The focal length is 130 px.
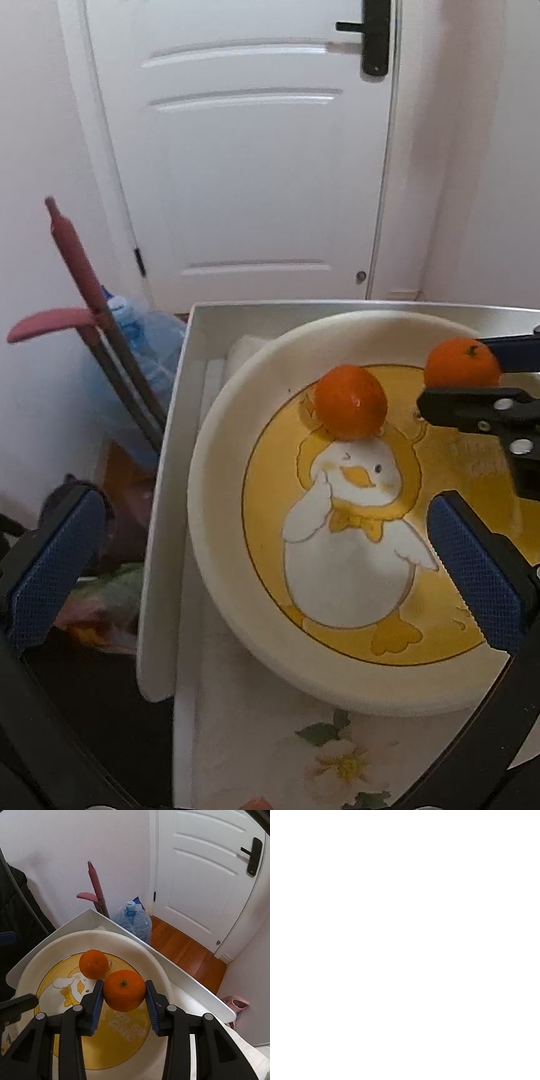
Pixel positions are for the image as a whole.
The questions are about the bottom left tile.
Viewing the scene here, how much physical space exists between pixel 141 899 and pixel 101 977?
41.10 inches

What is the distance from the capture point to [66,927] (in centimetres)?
17.5

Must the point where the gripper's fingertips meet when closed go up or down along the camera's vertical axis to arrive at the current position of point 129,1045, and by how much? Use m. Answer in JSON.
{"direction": "down", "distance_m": 0.064}

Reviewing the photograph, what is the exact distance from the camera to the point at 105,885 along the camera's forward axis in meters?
0.724

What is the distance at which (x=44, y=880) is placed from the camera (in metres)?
0.426

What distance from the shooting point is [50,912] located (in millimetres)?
549

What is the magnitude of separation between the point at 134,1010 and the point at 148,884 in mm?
1115

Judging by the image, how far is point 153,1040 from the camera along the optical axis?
0.323 feet

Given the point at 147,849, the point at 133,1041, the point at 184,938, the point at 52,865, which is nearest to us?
the point at 133,1041

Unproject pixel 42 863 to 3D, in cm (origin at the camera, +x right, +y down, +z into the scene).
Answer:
(-39.8, -37.9, 36.3)

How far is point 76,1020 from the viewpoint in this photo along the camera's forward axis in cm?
5.9

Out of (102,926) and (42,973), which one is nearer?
(42,973)

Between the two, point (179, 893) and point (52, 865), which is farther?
point (179, 893)

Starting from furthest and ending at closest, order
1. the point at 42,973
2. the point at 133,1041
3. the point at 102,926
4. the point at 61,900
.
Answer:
1. the point at 61,900
2. the point at 102,926
3. the point at 42,973
4. the point at 133,1041

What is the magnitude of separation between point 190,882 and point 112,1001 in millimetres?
971

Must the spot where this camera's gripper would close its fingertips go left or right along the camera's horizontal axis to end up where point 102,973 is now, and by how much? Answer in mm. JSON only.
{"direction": "left", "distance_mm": 27}

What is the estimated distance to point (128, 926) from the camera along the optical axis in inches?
28.90

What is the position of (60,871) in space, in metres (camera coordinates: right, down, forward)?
(-0.350, -0.367, 0.463)

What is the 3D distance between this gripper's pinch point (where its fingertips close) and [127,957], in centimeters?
4.3

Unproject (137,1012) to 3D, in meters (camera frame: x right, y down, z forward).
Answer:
(0.005, 0.075, 0.127)

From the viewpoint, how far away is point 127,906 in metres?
0.708

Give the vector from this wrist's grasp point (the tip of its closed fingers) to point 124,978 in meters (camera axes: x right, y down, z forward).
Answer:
(0.003, -0.016, -0.028)

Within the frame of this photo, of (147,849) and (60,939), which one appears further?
(147,849)

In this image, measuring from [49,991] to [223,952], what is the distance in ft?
3.969

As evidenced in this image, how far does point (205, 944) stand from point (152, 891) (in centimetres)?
68.8

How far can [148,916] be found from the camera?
0.781 metres

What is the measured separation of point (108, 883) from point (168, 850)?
0.517 meters
